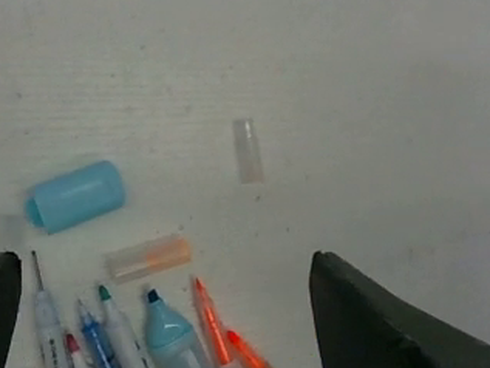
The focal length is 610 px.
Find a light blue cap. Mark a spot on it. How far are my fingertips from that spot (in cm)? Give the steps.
Where the fingertips would meet: pixel (172, 263), depth: about 14.8 cm
Light blue cap: pixel (78, 197), depth: about 27.2 cm
Ahead = object depth - fingertip depth = 27.2 - 14.8 = 12.4 cm
Right of the fingertips: about -4.9 cm
Down from the fingertips: about -1.0 cm
Total distance = sqrt(ahead^2 + right^2 + down^2) = sqrt(12.4^2 + (-4.9)^2 + (-1.0)^2) = 13.4 cm
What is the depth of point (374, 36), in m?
0.344
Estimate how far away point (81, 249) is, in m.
0.286
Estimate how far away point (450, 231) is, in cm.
35.6
